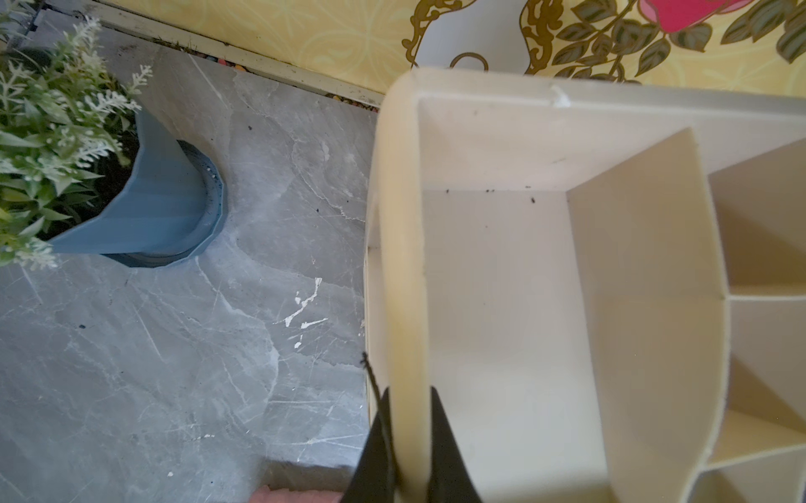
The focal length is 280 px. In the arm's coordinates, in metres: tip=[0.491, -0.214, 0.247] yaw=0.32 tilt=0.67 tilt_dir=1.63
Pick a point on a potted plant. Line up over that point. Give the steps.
Potted plant: pixel (144, 203)
Where the gripper would land: (405, 403)
Gap right in the image ≈ -0.173 m
Gap up in the image ≈ 0.100 m
Image right, in the arm's axes = (cos(yaw), sin(yaw)) = (cos(0.32), sin(0.32)) = (0.949, 0.315)
Image up, in the arm's axes = (-sin(yaw), cos(yaw)) = (-0.315, 0.949)
Move = gap right * image right + gap up * image up = -0.173 * (0.949, 0.315) + 0.100 * (-0.315, 0.949) = (-0.196, 0.040) m
Goal = tip + move = (0.491, -0.214) + (-0.196, 0.040) = (0.295, -0.174) m
Length of the move = sqrt((-0.196)^2 + 0.040^2) = 0.200 m
Lined up before the move (within 0.02 m)? 0.200 >= 0.02, so no
